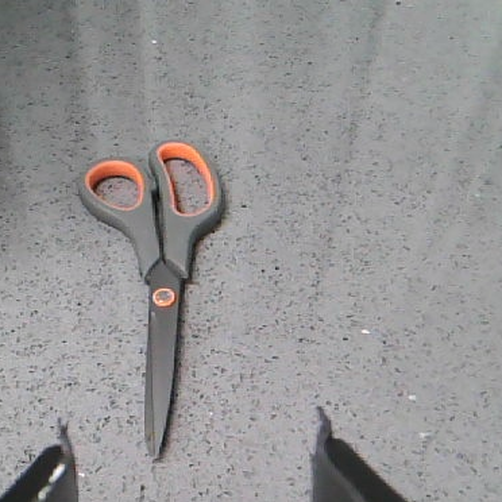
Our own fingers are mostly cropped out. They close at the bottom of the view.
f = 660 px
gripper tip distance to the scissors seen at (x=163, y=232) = 9 in
